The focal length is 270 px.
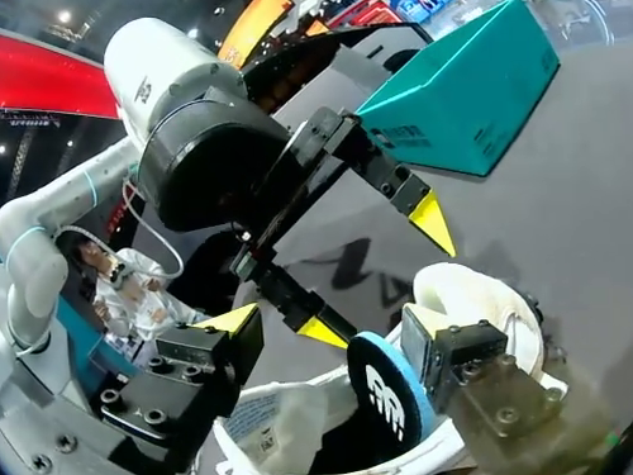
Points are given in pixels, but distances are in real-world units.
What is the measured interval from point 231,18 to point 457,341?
6.893 meters

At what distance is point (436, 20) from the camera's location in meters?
4.446

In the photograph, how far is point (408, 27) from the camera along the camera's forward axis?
209.7cm

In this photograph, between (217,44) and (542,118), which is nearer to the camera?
(542,118)

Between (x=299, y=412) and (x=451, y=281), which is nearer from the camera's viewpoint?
(x=451, y=281)

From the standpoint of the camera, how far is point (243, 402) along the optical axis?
0.340 ft

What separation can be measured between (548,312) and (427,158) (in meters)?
0.328

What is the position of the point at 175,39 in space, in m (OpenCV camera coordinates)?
(-0.126, -0.164, 0.160)

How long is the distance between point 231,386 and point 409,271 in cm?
25.4

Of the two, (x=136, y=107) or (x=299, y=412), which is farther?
(x=136, y=107)

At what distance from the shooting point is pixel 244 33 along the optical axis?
470.5 cm

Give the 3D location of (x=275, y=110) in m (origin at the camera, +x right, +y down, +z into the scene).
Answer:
(-0.429, -1.258, 2.461)

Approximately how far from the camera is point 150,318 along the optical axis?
54.54 inches

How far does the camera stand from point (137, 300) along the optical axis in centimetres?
141.7

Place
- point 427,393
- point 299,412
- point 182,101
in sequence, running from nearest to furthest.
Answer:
1. point 427,393
2. point 299,412
3. point 182,101

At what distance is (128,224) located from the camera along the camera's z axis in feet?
8.693

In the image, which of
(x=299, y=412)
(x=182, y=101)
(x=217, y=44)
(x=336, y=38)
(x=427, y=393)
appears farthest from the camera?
(x=217, y=44)

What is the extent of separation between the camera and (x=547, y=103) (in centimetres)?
23.6

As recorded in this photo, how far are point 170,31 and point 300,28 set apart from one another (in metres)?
6.784

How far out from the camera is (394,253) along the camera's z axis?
35.0 centimetres

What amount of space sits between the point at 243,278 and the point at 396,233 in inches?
10.06

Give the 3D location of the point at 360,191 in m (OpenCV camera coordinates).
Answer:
(0.103, -0.108, 0.625)

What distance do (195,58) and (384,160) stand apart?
15.6 cm
